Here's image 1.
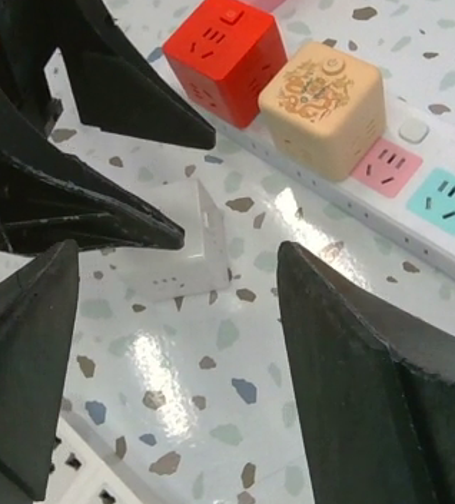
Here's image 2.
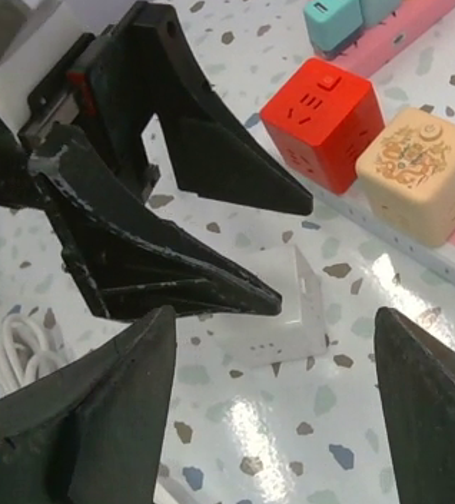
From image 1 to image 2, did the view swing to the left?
yes
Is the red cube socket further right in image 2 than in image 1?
yes
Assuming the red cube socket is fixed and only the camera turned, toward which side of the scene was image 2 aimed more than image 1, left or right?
left
